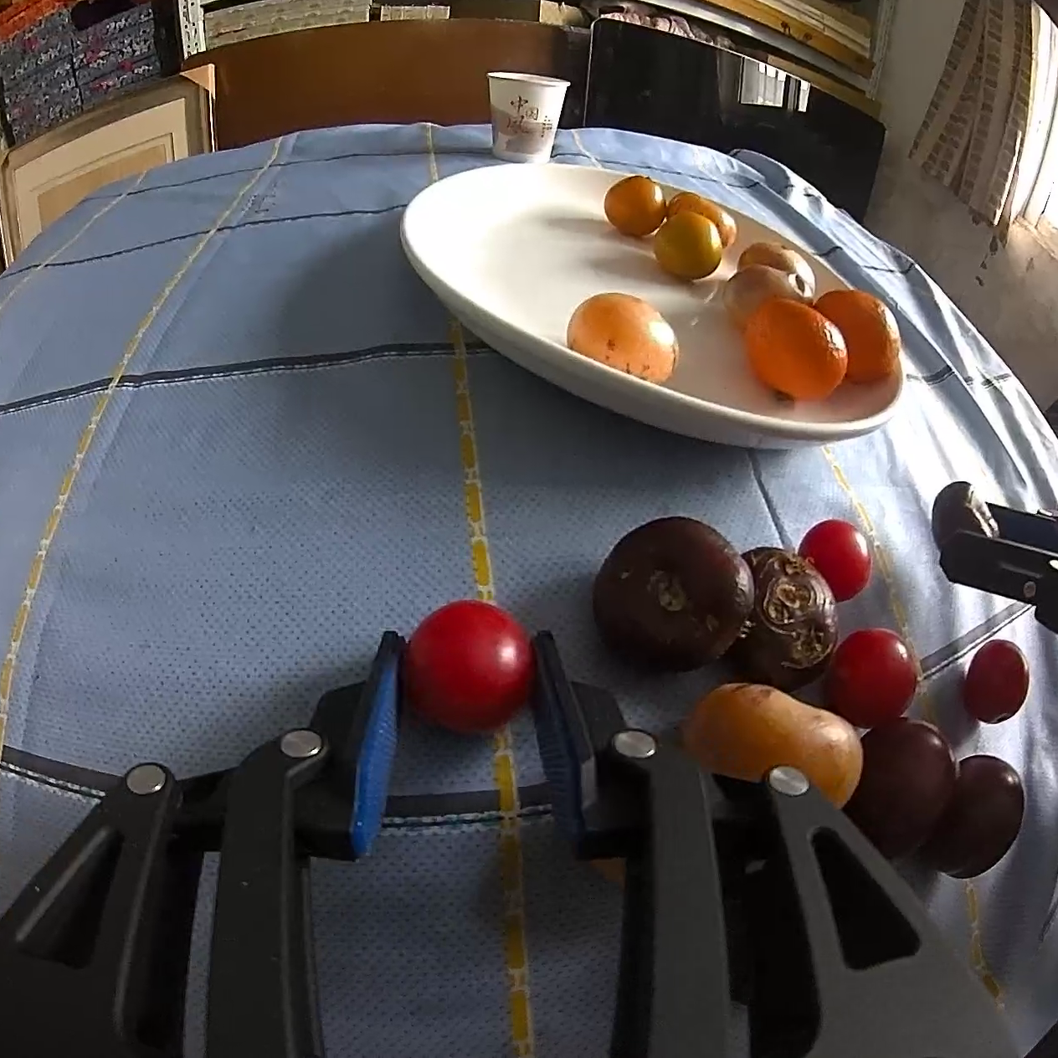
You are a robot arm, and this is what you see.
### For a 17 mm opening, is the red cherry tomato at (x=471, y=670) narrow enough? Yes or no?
No

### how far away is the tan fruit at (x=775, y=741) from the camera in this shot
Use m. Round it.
0.08 m

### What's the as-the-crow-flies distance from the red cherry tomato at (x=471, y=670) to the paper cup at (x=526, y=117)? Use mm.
448 mm

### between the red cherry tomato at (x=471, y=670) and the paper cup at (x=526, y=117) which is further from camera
The paper cup

